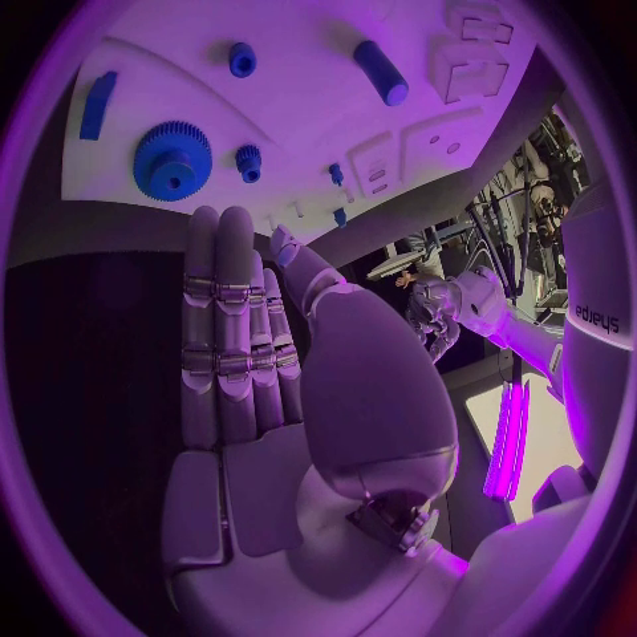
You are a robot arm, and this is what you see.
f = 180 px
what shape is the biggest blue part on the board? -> round, with teeth around the edge
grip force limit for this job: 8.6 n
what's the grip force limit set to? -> the grip force limit is 8.6 n.
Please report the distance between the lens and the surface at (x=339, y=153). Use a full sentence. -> The surface at (x=339, y=153) has a depth from the camera of 16.1 centimeters.
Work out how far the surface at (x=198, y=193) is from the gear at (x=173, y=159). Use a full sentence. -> Taking depth into account, the surface at (x=198, y=193) and the gear at (x=173, y=159) are 6.3 centimeters apart.
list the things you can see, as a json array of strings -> ["robot hand", "second robot hand", "pale board", "large blue gear", "small blue gear", "blue cylinder", "flat blue piece", "glowing purple light", "black cables"]
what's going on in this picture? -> a robot hand is held out in front of a pale board with blue parts on it, all under purple light, with another robot hand and some equipment in the background.
